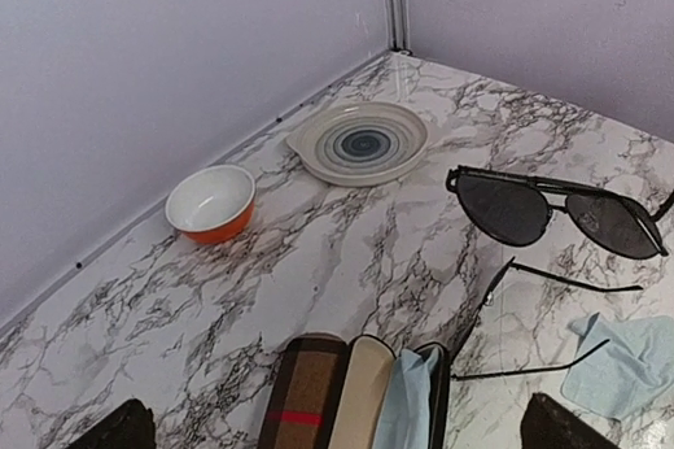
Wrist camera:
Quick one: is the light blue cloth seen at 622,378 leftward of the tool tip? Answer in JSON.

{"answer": false}

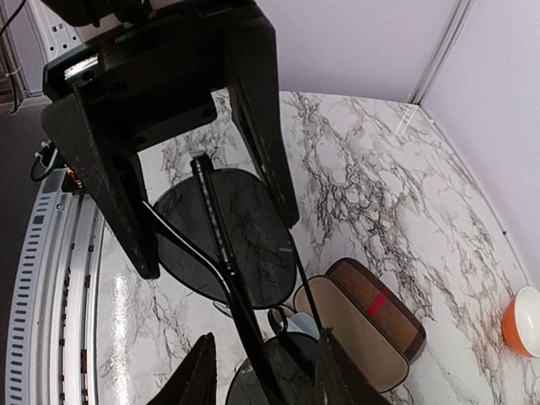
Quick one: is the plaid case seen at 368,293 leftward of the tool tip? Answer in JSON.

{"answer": false}

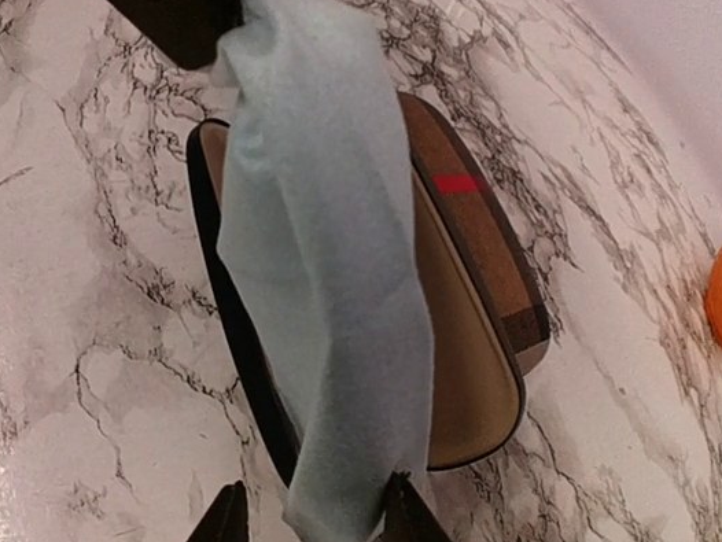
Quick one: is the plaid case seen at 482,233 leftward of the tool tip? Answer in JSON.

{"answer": false}

